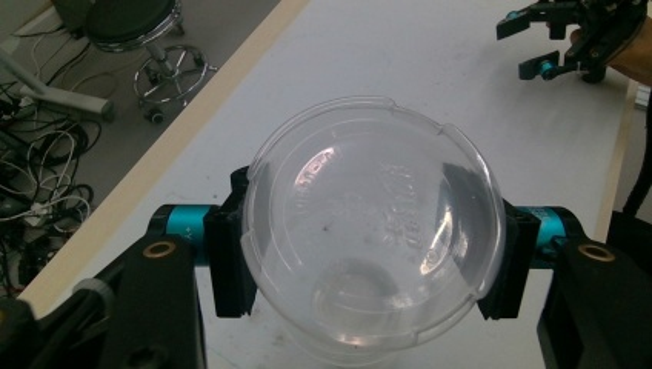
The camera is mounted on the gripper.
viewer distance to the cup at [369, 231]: 3.3 in.
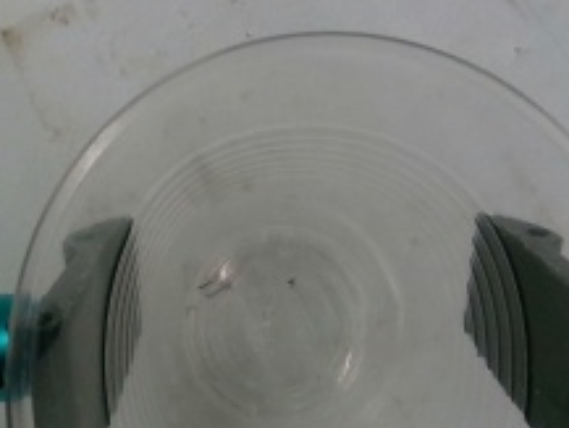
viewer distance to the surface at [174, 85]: 6.7 in.
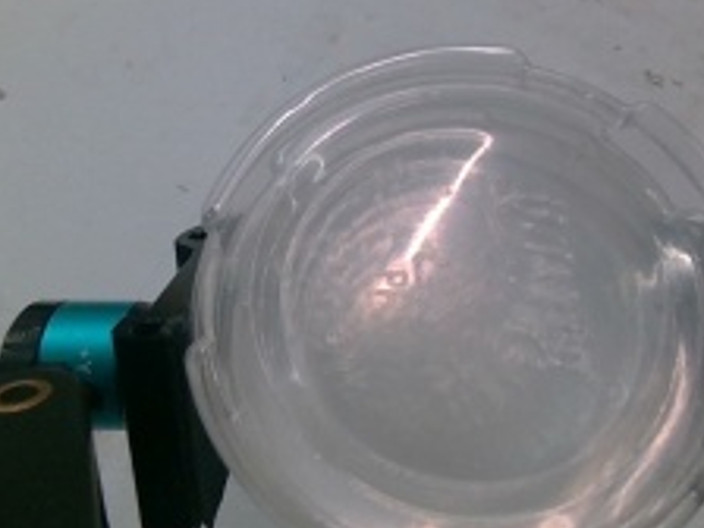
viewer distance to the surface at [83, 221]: 11.0 in.
